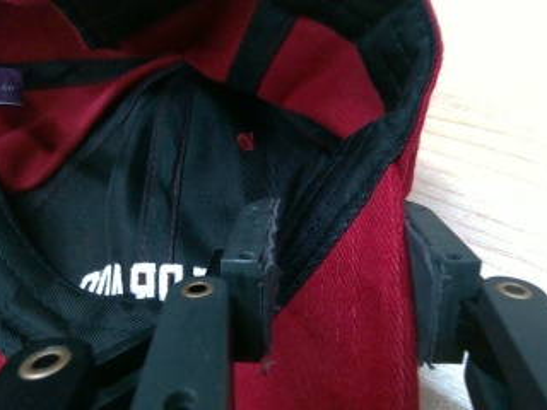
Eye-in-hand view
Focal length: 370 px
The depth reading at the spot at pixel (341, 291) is 8.2 cm.
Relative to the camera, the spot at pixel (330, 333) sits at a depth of 8.1 cm.
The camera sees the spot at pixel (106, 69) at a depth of 17.8 cm.
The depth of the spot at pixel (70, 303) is 12.4 cm.
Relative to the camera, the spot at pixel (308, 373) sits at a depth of 8.2 cm.
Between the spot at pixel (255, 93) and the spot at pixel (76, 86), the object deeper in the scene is the spot at pixel (76, 86).
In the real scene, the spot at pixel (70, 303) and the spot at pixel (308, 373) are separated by 8.4 cm, point to point.
